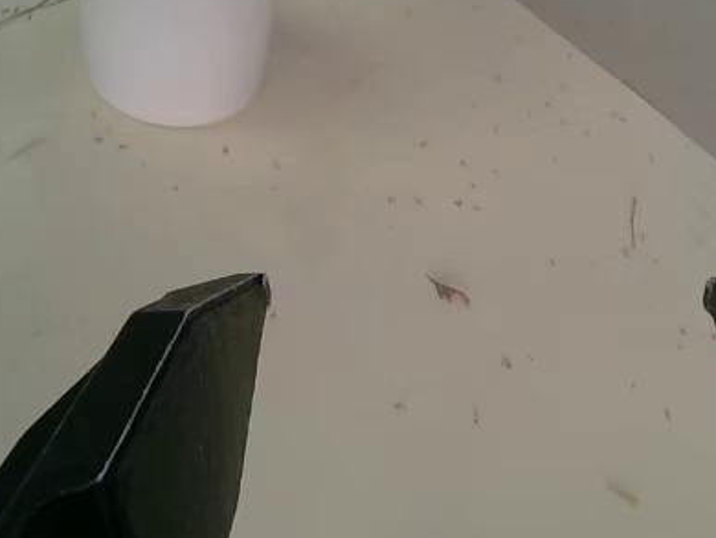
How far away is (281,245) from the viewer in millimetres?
300

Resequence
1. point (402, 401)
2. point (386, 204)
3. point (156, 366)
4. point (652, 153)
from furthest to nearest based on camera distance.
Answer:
1. point (652, 153)
2. point (386, 204)
3. point (402, 401)
4. point (156, 366)

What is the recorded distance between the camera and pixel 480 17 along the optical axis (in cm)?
41.1

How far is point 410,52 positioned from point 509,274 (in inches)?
5.44

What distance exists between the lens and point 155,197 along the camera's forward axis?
11.74 inches

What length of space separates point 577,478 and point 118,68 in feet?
0.794

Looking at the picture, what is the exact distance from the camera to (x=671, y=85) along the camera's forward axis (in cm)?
42.2

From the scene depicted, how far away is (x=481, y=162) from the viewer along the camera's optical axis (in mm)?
348

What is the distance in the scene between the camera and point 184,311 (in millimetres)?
82

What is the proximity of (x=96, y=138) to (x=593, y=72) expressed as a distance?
0.897 feet

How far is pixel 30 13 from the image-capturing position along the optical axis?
331mm

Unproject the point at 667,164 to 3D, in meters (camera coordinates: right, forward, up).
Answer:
(0.171, 0.384, 0.058)

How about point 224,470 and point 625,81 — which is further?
point 625,81

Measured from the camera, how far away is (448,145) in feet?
1.146

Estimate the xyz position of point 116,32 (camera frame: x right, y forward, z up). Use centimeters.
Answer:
(-9.2, 28.2, 9.1)

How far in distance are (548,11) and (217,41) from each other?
23.8 cm

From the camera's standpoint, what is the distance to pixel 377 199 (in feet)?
1.058

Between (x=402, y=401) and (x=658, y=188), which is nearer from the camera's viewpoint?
(x=402, y=401)

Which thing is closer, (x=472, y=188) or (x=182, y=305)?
(x=182, y=305)

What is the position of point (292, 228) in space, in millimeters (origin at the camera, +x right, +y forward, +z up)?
(-26, 305, 17)

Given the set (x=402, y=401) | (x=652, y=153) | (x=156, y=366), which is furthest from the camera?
(x=652, y=153)

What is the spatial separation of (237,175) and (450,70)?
137mm

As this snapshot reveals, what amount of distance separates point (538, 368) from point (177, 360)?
0.794ft
